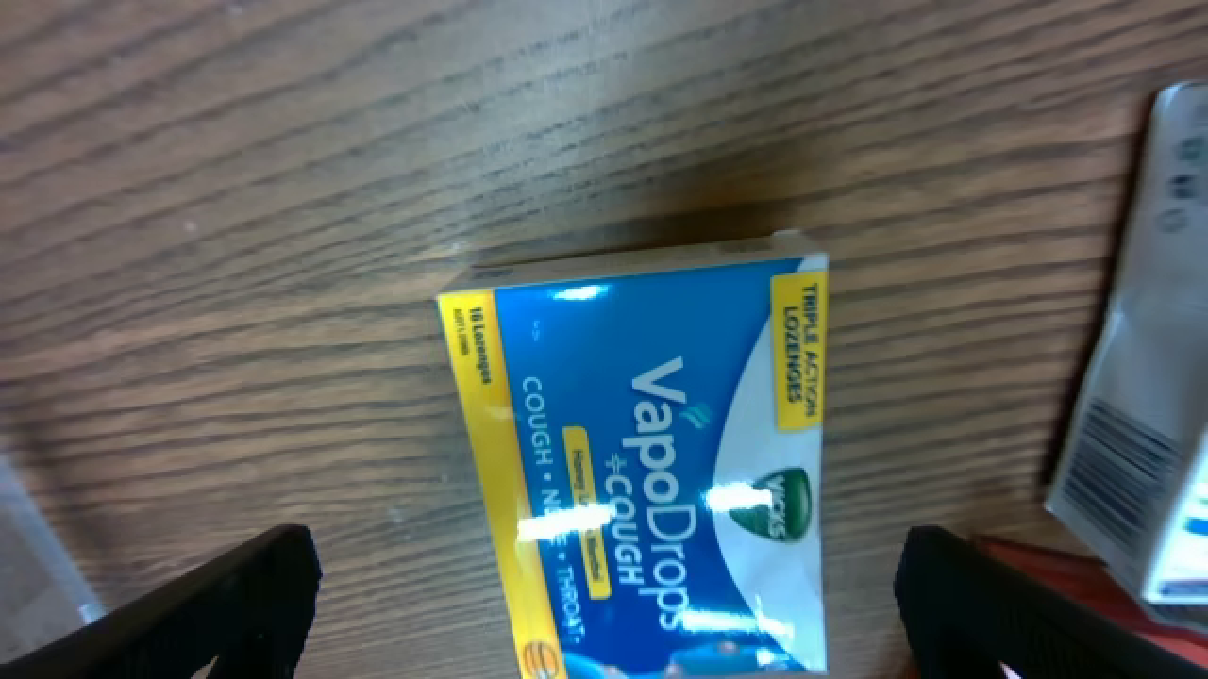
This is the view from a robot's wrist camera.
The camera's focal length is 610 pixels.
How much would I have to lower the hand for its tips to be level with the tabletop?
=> roughly 0.073 m
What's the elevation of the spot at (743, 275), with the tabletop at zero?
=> roughly 0.030 m
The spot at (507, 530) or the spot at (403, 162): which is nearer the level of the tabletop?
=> the spot at (403, 162)
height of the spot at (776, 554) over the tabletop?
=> roughly 0.031 m
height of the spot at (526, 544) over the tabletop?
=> roughly 0.030 m
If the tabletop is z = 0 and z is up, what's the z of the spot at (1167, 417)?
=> roughly 0.029 m
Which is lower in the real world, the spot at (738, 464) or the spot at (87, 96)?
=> the spot at (87, 96)
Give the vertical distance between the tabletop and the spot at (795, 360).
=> roughly 0.031 m
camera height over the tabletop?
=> roughly 0.150 m
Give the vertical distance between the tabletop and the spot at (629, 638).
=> roughly 0.029 m
